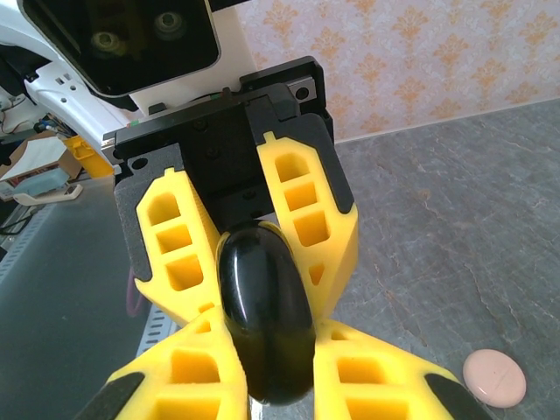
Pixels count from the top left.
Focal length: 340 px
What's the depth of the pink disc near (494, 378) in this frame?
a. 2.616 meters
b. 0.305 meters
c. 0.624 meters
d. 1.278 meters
b
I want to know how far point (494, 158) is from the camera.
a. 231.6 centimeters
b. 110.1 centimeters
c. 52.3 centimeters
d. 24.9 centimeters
c
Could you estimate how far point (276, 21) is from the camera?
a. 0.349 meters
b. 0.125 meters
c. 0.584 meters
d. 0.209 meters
c
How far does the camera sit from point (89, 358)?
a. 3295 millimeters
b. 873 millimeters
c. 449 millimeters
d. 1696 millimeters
c
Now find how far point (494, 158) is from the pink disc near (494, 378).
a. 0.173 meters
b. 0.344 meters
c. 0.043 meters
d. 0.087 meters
b
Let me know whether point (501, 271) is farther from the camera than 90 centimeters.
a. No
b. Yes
a
